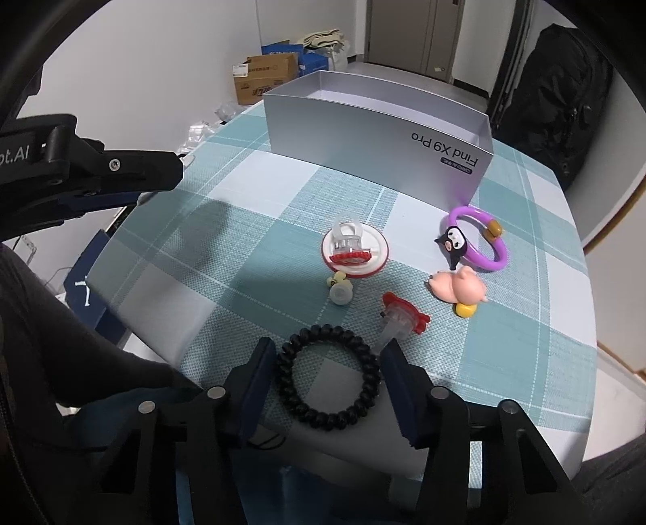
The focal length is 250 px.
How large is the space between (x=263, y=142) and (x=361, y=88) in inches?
4.65

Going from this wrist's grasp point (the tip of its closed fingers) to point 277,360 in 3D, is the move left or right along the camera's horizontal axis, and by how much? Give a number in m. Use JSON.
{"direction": "left", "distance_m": 0.027}

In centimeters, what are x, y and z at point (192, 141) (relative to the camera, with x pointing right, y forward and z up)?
(-56.8, 80.1, 57.2)

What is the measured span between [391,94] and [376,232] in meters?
0.161

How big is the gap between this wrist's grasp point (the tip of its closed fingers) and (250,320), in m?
0.047

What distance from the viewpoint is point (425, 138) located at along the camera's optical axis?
0.135m

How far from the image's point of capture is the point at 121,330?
49.6 cm

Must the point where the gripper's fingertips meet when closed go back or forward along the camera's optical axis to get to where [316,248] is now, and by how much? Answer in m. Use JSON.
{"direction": "forward", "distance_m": 0.026}

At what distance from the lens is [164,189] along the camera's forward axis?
0.088 m

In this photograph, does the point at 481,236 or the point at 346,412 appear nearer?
the point at 346,412

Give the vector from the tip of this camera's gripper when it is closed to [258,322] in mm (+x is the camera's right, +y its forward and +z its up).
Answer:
(-40, 2, 13)

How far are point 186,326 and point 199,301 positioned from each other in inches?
0.69

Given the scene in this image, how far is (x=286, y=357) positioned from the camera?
0.117 meters

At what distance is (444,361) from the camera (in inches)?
4.70

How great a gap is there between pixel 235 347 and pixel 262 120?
0.261 m

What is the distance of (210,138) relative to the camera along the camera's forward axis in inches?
9.03

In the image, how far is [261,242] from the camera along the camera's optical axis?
15.8 cm

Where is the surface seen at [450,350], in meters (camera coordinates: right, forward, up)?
(0.067, 0.123, -0.039)

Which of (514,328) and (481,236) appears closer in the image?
(514,328)

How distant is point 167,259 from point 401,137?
0.605 ft

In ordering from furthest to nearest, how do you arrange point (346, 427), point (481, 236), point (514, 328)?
1. point (481, 236)
2. point (514, 328)
3. point (346, 427)

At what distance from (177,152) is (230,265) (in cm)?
102.5

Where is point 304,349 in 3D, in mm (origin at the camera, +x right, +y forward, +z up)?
(-13, 124, -36)

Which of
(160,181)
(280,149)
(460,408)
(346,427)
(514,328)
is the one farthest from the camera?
(280,149)

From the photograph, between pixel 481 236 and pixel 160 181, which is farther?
pixel 481 236

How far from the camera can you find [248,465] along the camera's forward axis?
0.674 ft

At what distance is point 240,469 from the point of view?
19.2cm
